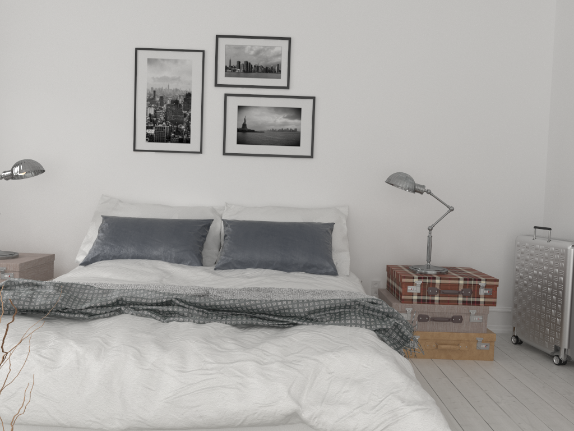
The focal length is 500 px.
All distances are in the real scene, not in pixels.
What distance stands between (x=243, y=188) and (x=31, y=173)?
5.07 feet

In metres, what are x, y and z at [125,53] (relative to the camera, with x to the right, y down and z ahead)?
(-1.28, -1.28, 3.92)

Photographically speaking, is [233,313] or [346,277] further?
[346,277]

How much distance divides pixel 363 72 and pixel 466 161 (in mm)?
1086

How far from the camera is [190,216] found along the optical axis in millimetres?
3725

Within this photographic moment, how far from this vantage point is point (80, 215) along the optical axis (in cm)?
399

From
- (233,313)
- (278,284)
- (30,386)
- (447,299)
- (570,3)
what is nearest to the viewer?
(30,386)

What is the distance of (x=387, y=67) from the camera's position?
12.9 feet

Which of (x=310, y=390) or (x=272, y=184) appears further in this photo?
(x=272, y=184)

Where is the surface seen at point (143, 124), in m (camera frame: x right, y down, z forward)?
(-1.14, -0.72, 3.95)

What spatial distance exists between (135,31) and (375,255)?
2.60 m

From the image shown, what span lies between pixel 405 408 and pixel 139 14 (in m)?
3.54

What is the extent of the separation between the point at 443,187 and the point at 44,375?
3.19 metres

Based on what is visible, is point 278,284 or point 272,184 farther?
point 272,184

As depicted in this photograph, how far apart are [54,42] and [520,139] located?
3.78 metres

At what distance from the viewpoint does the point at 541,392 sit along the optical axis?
282 cm

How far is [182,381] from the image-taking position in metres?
1.69

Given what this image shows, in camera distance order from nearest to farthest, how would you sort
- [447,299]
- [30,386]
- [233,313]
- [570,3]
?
1. [30,386]
2. [233,313]
3. [447,299]
4. [570,3]

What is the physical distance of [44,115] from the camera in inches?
155

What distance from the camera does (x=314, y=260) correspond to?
331 centimetres

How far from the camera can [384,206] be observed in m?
3.99

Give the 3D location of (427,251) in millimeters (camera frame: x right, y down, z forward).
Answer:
(999, 256, 3522)

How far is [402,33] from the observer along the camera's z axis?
12.9ft
